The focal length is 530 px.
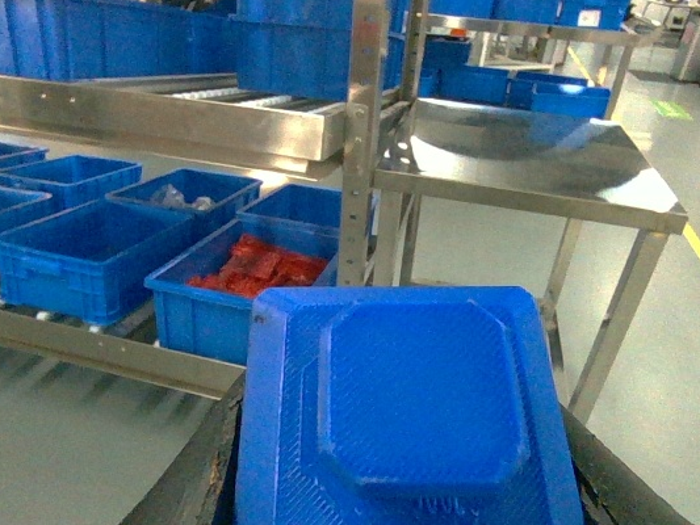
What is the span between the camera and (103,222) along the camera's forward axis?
1601 mm

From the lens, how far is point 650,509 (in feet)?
0.214

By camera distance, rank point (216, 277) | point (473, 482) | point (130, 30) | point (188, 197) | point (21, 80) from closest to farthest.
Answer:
point (473, 482), point (21, 80), point (130, 30), point (216, 277), point (188, 197)

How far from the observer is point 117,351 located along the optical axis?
118.3cm

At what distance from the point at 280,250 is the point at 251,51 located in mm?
516

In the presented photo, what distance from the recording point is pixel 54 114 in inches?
35.73

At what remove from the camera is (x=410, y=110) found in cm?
140.6

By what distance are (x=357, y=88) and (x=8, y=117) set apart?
62.1 centimetres

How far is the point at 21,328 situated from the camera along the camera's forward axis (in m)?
1.232

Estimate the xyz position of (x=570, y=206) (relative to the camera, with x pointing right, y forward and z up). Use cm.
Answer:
(39.0, 94.5, 9.9)

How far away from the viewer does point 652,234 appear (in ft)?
3.097

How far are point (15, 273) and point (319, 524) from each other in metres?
1.411

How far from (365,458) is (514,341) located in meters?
0.027

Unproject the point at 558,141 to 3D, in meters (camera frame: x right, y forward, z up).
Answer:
(0.488, 1.251, 0.285)

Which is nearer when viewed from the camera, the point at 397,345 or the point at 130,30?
the point at 397,345

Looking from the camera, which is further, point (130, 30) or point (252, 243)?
point (252, 243)

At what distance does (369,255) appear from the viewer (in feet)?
3.715
